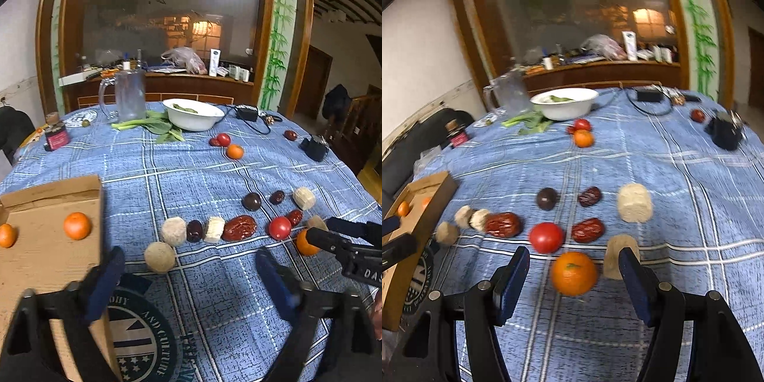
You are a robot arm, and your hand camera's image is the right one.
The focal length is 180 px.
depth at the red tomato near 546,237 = 16 cm
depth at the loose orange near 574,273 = 12 cm
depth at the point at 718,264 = 11 cm
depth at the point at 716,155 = 22 cm
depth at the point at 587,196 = 20 cm
